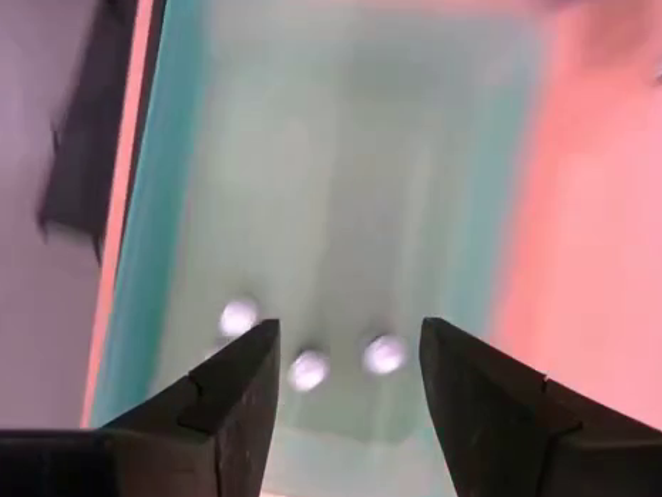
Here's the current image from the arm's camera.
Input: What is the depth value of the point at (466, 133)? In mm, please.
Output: Somewhere near 297mm.
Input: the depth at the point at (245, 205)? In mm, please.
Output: Around 291mm.
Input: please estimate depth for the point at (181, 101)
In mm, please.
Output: Its depth is about 286mm.
